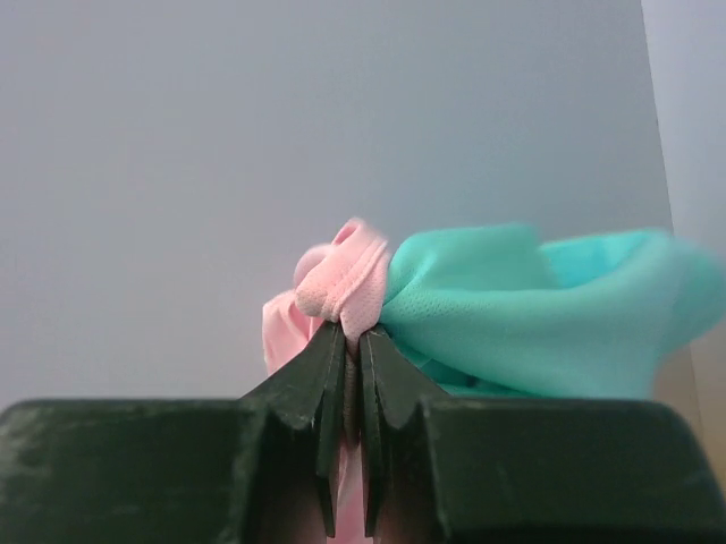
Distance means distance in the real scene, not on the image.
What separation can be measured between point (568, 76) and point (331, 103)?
0.662ft

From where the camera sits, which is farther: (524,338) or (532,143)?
(532,143)

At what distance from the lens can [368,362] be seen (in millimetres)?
103

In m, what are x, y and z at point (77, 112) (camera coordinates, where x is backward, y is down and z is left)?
(-0.359, -0.128, 0.230)

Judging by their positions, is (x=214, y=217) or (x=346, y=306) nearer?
(x=346, y=306)

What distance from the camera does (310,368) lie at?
0.318ft

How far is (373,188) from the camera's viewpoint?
36.7 cm

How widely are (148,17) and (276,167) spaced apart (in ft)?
0.531

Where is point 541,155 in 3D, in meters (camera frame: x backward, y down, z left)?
(-0.372, -0.096, -0.152)

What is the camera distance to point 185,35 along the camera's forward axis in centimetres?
36.2

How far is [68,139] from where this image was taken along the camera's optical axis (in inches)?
14.17

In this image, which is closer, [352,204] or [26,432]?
[26,432]

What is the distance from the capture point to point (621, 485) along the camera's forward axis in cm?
3.0

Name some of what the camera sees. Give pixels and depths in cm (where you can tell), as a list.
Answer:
- teal t-shirt (533, 300)
- pink t-shirt (340, 278): 14.1 cm

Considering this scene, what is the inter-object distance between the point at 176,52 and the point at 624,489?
418 millimetres

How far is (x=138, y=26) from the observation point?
361 millimetres

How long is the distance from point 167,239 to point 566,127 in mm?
345

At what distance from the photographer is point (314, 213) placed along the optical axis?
14.41 inches
